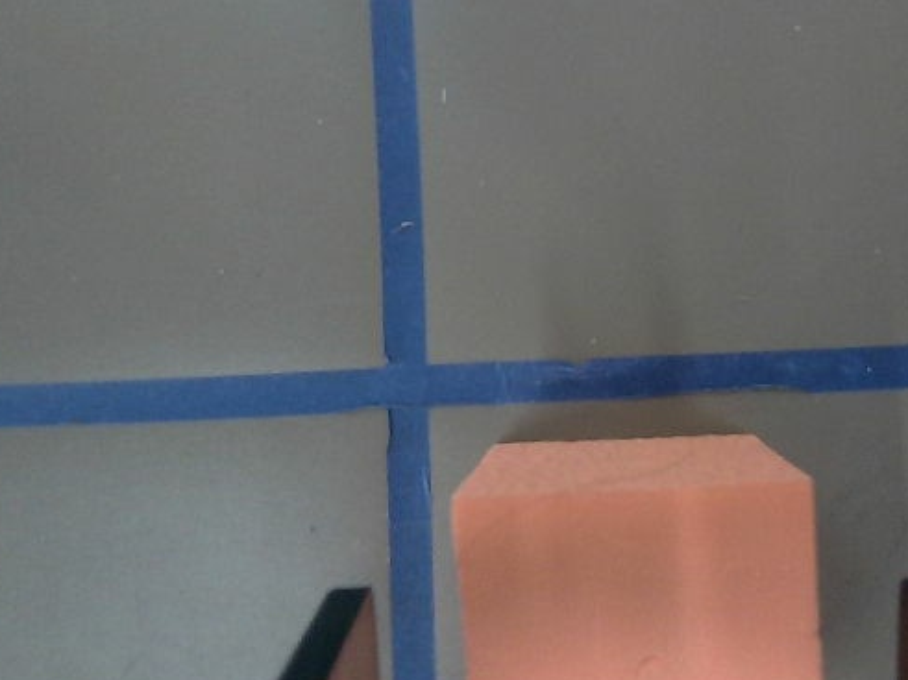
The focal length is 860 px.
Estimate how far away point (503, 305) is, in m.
0.197
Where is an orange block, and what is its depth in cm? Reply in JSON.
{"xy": [640, 597], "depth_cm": 13.6}
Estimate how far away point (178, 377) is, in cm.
20.0
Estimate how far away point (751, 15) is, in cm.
19.6
